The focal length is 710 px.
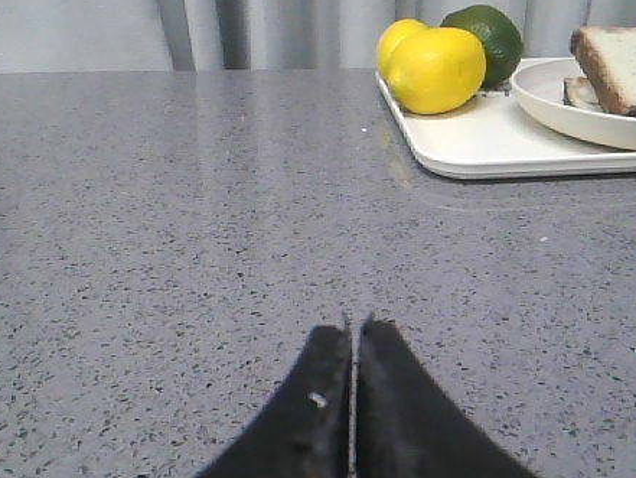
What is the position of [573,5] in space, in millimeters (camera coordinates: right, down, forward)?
(252, -231, 683)

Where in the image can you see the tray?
(493, 150)

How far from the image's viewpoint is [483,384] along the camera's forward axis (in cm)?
24.5

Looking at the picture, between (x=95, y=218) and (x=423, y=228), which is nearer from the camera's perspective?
(x=423, y=228)

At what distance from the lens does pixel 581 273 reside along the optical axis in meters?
0.312

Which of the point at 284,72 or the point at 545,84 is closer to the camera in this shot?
the point at 545,84

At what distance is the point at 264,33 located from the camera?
0.704m

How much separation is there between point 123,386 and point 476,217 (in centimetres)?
20.1

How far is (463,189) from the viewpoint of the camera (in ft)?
1.328

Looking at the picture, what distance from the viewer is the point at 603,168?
1.346 ft

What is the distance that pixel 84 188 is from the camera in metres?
0.422

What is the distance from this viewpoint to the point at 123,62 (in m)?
0.690

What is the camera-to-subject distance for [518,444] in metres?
0.220

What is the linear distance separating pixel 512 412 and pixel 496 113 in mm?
348

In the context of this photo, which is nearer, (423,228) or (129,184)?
(423,228)

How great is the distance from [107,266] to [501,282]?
179mm

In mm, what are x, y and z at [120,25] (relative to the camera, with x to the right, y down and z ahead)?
(-187, -203, 674)
